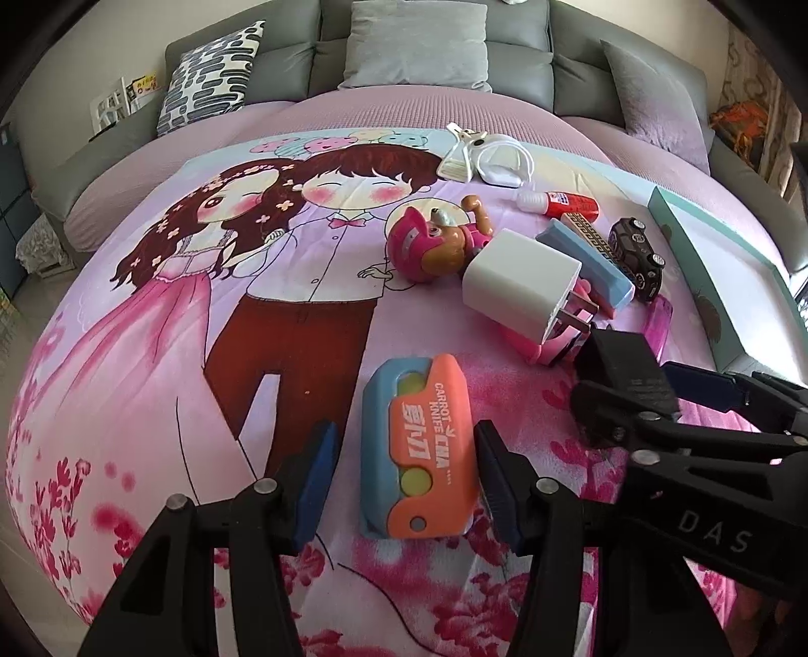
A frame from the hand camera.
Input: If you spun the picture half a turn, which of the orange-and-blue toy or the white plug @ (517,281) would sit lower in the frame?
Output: the white plug
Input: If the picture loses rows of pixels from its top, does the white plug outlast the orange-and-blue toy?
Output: no
